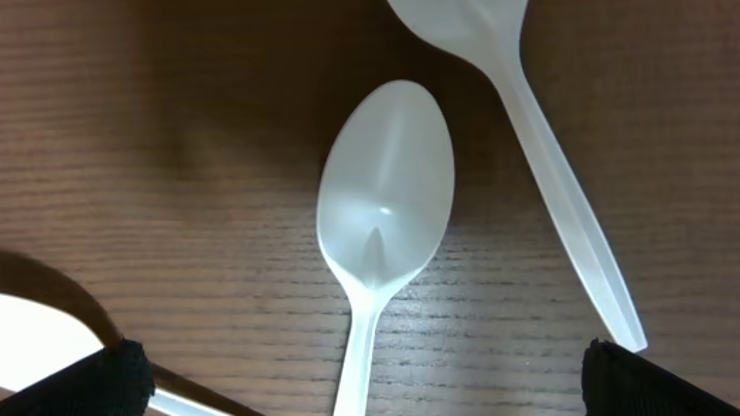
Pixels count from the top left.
<question>Give me the depth of the surface at (389, 115). Tell me briefly.</question>
<answer>The camera sees the surface at (389, 115) at a depth of 131 mm.</answer>
<question>Give me the depth of the surface at (678, 270). Tell me briefly.</question>
<answer>The camera sees the surface at (678, 270) at a depth of 142 mm.</answer>
<question>Give me the depth of the surface at (38, 20). Tell me briefly.</question>
<answer>The camera sees the surface at (38, 20) at a depth of 132 mm.</answer>
